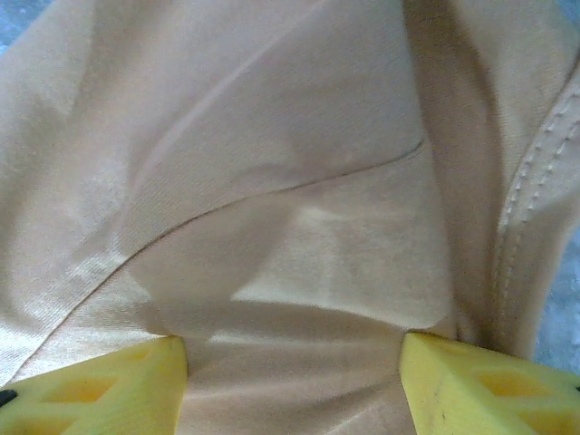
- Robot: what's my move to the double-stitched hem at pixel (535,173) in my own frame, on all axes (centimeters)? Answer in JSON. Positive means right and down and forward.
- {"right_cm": 5.2, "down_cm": -4.8, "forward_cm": 0.4}
